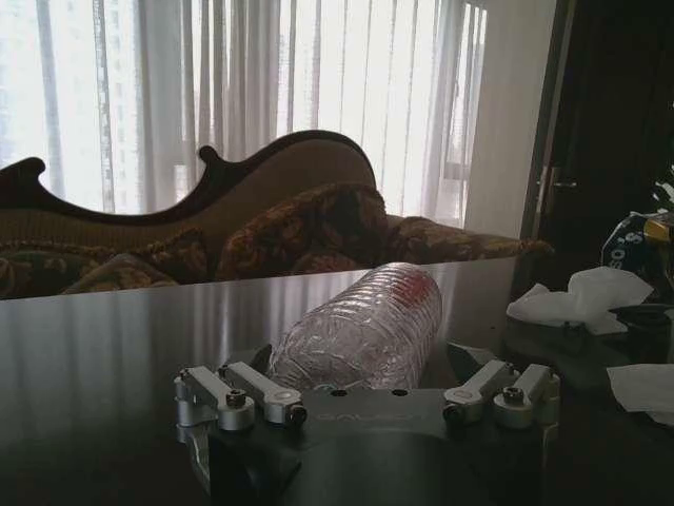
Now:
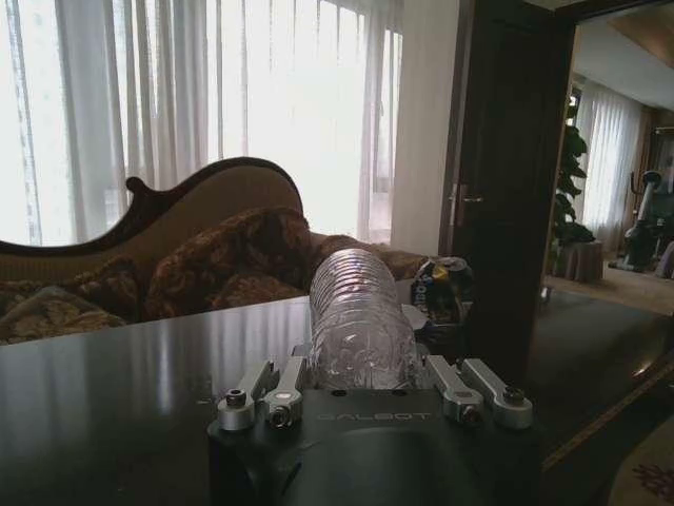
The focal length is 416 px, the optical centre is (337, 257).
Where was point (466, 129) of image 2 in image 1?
[562, 104]
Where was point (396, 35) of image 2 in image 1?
[477, 9]
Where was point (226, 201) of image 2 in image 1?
[299, 176]
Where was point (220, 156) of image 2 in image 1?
[290, 130]
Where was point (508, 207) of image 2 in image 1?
[602, 195]
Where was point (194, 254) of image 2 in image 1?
[266, 228]
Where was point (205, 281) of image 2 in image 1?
[277, 258]
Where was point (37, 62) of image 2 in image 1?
[117, 30]
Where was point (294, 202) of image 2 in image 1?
[369, 179]
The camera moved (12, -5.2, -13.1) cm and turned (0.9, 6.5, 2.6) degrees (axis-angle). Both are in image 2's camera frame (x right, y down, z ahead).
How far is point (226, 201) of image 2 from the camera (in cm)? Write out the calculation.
Match in image 1: (299, 176)
Lens distortion: small
With the camera's turn undone = (299, 176) rotated by (-0.9, -6.5, -2.6) degrees = (247, 184)
Shift in x = 247 − 226 = 21 px
Pixels from centre = 247 − 337 = -90 px
Depth = (focal length × move right − pixels from centre × move ahead) / shift = (416 × 12 − (-90) × (-13.1)) / 21 = (4992 − 1179) / 21 = 3813 / 21 = 181.6 cm
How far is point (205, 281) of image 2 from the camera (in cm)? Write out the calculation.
Match in image 1: (277, 258)
Lens distortion: small
With the camera's turn undone = (277, 258) rotated by (-0.9, -6.5, -2.6) degrees = (228, 269)
Shift in x = 228 − 205 = 23 px
Pixels from centre = 228 − 337 = -109 px
Depth = (focal length × move right − pixels from centre × move ahead) / shift = (416 × 12 − (-109) × (-13.1)) / 23 = (4992 − 1427.9) / 23 = 3564.1 / 23 = 155.0 cm
